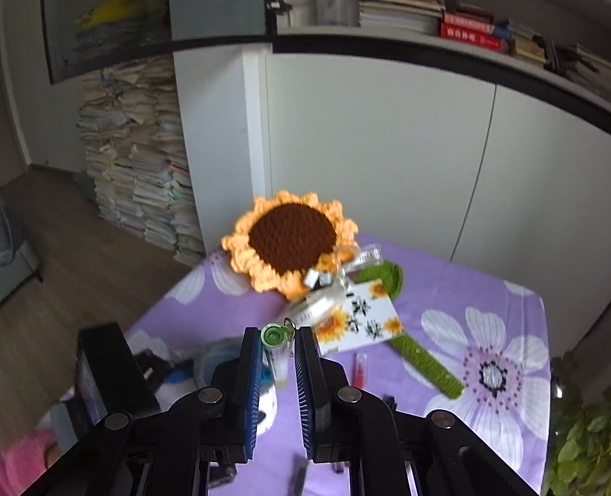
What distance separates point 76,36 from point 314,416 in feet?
1.611

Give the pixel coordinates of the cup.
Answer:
(212, 358)

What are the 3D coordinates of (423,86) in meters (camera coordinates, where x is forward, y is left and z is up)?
(0.534, -0.247, 0.328)

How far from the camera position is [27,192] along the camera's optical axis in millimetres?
1919

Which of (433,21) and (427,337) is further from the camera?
(433,21)

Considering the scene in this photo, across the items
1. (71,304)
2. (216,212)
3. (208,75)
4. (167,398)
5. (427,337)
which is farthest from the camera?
(71,304)

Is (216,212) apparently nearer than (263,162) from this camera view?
No

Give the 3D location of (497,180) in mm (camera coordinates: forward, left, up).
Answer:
(569, -424, 150)

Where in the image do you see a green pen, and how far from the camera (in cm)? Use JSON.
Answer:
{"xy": [274, 338], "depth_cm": 12.0}

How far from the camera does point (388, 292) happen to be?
43.9cm

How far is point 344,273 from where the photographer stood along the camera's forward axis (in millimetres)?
408

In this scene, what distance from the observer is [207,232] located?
98.9 centimetres

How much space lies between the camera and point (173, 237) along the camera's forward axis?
4.170ft

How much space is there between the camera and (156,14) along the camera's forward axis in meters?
0.350

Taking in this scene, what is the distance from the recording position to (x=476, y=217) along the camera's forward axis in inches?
25.25

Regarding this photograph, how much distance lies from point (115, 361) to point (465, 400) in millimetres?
370

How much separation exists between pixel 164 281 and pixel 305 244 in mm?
947

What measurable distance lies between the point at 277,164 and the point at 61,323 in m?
1.062

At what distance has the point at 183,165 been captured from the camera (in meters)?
0.997
